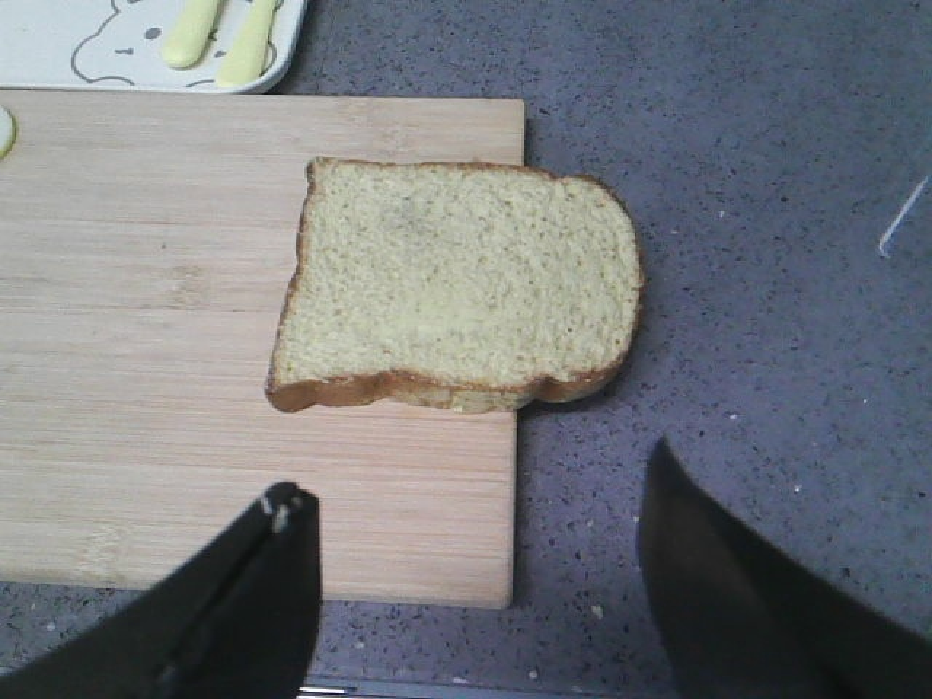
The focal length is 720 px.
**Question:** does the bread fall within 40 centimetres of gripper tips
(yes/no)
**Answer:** yes

